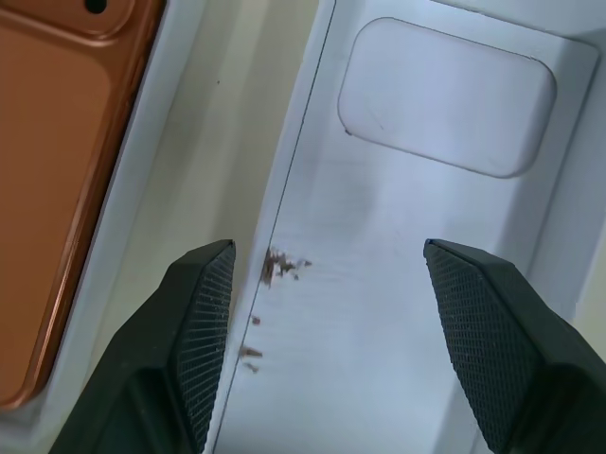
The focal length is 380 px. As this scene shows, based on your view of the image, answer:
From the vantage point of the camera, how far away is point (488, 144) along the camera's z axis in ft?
0.445

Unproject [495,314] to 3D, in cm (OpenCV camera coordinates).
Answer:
(3.6, 1.6, 6.8)

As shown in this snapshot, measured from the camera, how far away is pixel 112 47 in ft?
0.364

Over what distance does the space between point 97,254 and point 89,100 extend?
4.8cm

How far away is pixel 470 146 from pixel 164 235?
0.117 meters

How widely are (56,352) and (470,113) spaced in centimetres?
16.1

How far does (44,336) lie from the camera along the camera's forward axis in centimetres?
11.2

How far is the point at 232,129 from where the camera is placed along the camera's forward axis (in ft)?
0.453

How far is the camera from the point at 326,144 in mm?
135

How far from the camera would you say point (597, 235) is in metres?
0.121

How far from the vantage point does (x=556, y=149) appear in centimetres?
13.5

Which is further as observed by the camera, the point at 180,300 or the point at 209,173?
the point at 209,173

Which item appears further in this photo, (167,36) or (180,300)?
(167,36)

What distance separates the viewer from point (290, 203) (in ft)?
0.446

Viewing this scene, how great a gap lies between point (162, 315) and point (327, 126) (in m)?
0.093

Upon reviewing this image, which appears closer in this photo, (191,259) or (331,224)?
(191,259)

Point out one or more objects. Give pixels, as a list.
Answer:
- lid (416, 247)

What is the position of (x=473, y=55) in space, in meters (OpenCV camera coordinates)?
(0.064, -0.062, 0.134)
